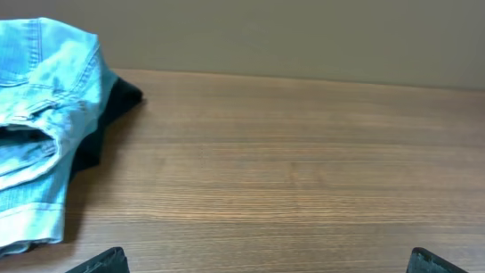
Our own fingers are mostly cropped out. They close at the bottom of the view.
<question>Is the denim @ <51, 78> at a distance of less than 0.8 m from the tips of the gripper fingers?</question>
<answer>Yes</answer>
